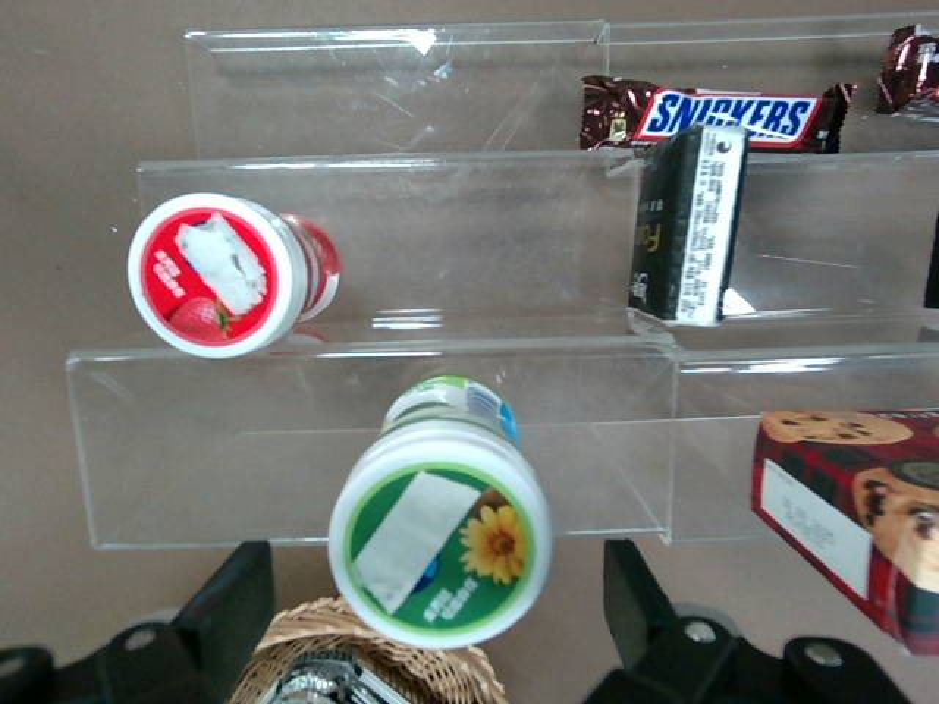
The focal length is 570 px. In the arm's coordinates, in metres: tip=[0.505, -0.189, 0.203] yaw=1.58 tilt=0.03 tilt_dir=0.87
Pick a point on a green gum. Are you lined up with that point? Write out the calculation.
Green gum: at (440, 530)
Going straight down, the gripper lands at: (440, 546)
Gap right in the image ≈ 0.002 m
Gap up in the image ≈ 0.014 m
Image right, in the arm's axes = (cos(yaw), sin(yaw)) = (cos(1.58), sin(1.58)) = (-0.009, 1.000)
Image up, in the arm's axes = (-sin(yaw), cos(yaw)) = (-1.000, -0.009)
Move = gap right * image right + gap up * image up = 0.002 * (-0.009, 1.000) + 0.014 * (-1.000, -0.009) = (-0.014, 0.002) m
Target = tip + move = (0.505, -0.189) + (-0.014, 0.002) = (0.491, -0.187) m
Distance to move = sqrt((-0.014)^2 + 0.002^2) = 0.014 m
Lined up (within 0.02 m)? 0.014 < 0.02, so yes
